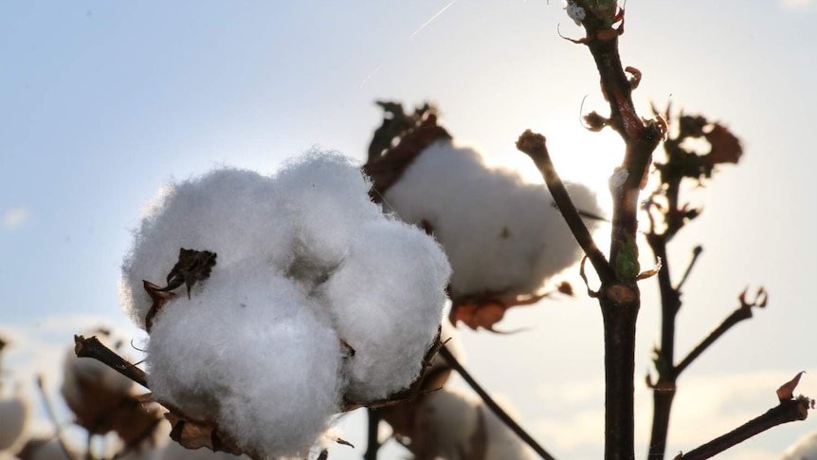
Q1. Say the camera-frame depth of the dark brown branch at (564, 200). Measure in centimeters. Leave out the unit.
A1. 34.4

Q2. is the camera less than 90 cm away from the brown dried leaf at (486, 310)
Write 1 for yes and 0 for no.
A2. 1

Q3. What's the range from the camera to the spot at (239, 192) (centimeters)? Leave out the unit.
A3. 33.3

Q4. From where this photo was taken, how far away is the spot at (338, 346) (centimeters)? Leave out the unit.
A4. 32.2

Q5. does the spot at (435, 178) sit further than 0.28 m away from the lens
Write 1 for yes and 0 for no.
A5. 1

